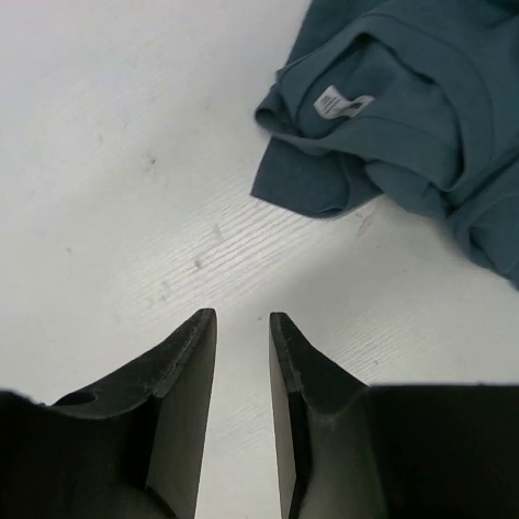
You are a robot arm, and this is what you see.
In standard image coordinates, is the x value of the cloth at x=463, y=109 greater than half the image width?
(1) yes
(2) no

1

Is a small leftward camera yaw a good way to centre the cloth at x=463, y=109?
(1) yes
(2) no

2

